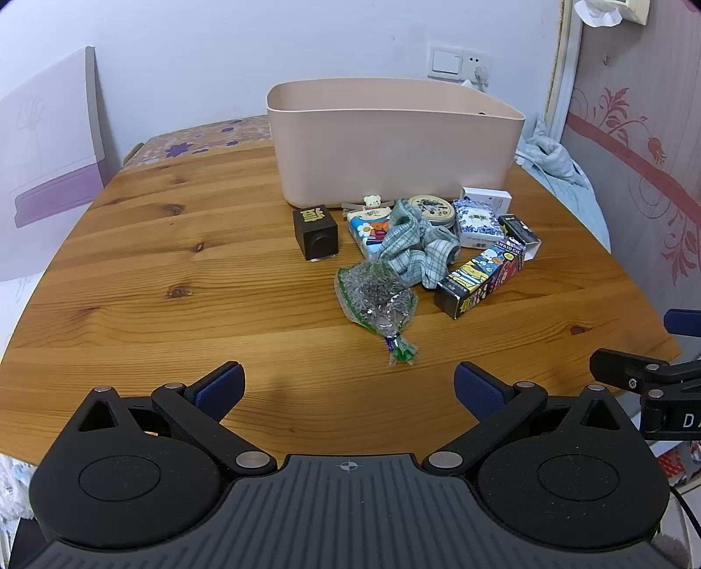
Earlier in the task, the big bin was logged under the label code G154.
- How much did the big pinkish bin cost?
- Can't tell from the photo.
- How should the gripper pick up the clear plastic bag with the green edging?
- Gently, by its gathered end.
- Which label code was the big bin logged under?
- The big bin was logged under label code G154.
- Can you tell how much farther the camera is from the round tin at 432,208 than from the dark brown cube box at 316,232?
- 0.046 metres
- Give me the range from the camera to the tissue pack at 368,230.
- 0.293 metres
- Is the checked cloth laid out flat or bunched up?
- The checked cloth is bunched up.
